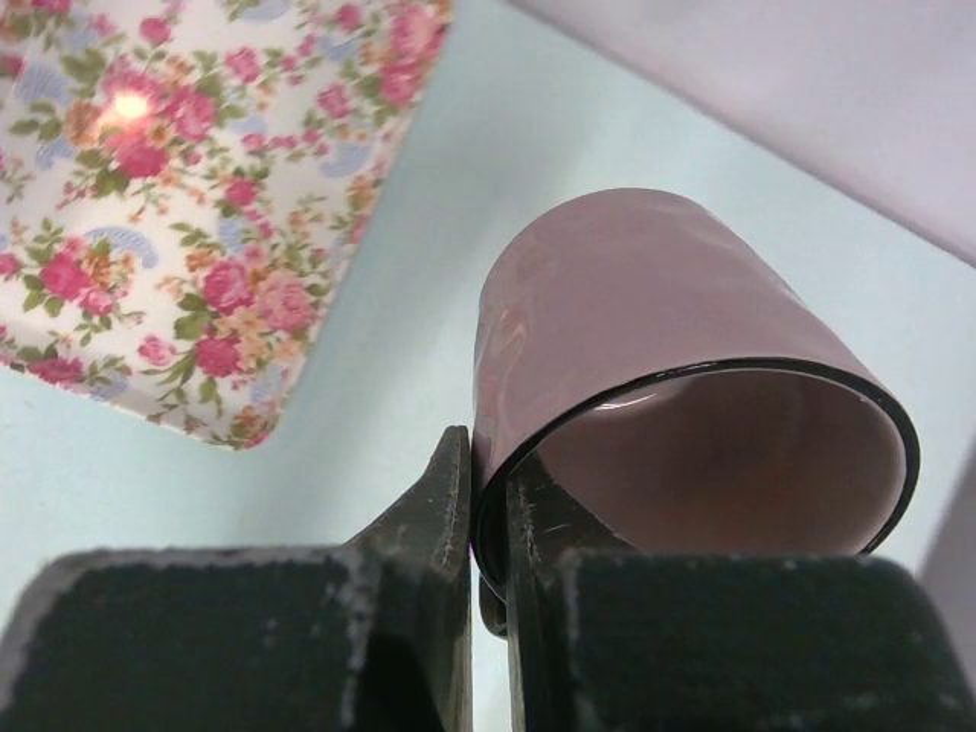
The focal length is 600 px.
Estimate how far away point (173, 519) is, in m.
0.346
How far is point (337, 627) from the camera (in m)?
0.033
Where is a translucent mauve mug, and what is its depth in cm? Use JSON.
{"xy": [648, 359], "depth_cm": 10.6}
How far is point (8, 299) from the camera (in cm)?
32.4
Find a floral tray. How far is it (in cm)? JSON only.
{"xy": [199, 148], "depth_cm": 33.5}
